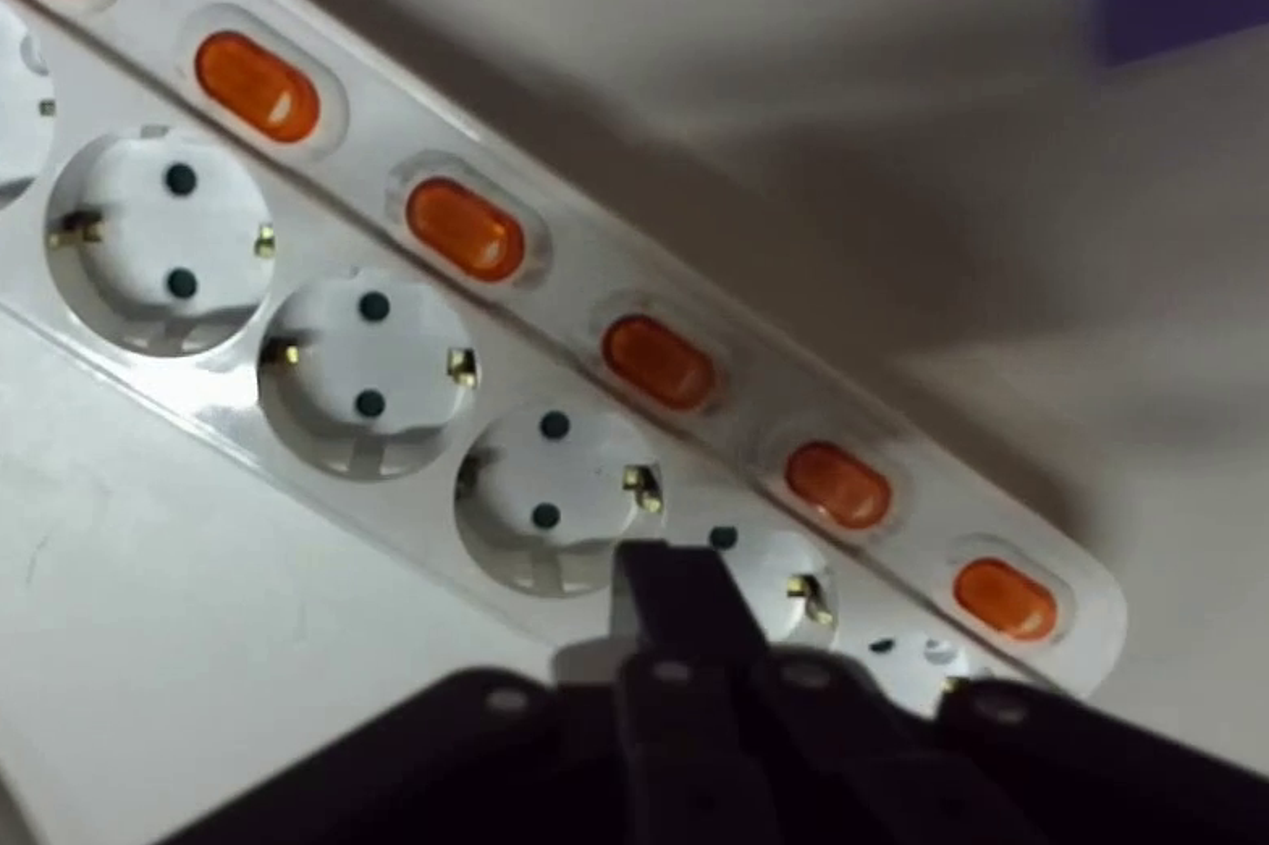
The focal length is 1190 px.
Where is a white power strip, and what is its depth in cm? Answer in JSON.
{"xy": [141, 152], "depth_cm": 21.1}
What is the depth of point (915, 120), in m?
0.234
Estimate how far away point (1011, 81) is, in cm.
23.2
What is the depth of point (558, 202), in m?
0.205
